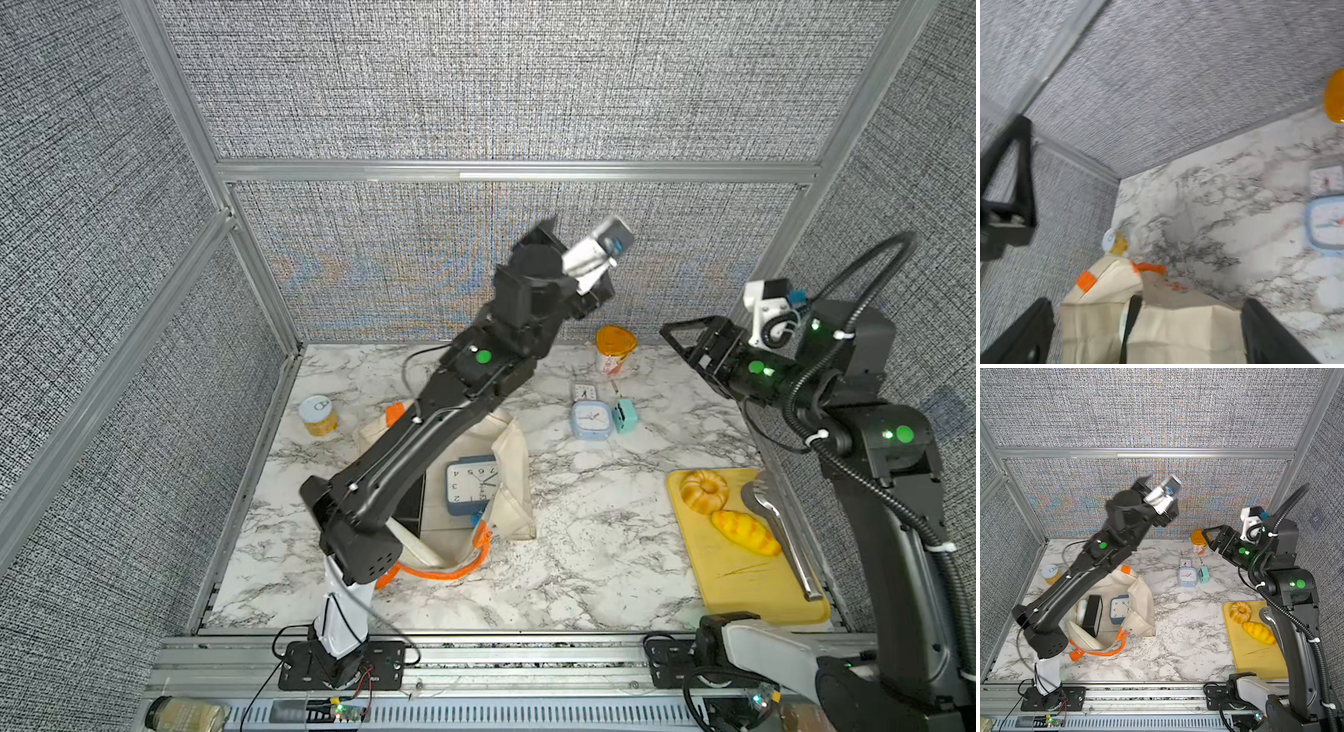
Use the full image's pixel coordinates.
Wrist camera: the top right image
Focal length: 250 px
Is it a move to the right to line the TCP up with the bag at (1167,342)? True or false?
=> True
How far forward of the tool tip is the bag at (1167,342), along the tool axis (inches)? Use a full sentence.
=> In the gripper's forward direction, the gap from the tips to the bag at (1167,342) measures 6.7 inches.
